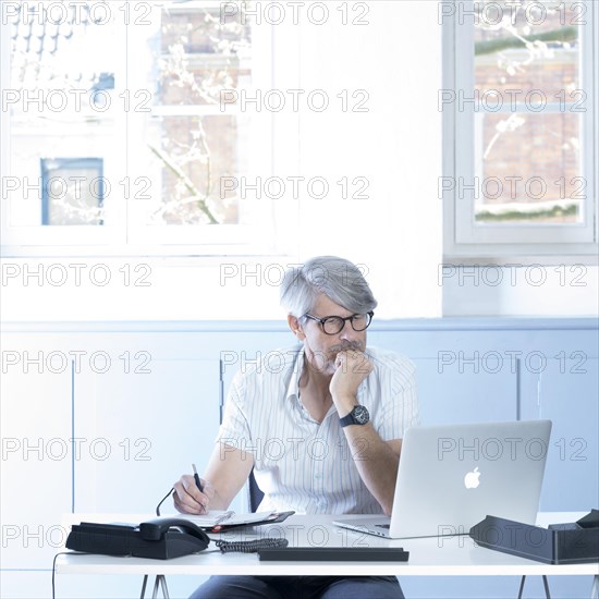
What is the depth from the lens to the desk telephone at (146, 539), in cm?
389.9
